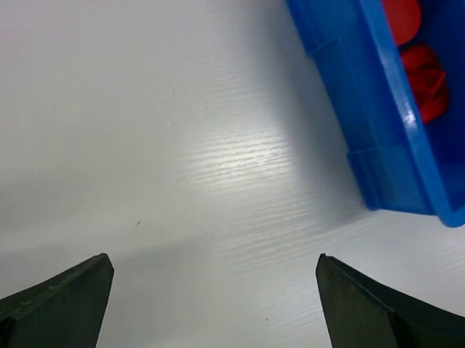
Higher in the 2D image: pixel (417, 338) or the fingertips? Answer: The fingertips.
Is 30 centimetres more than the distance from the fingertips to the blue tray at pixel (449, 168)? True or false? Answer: True.
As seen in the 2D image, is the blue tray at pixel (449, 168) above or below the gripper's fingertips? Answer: Above.
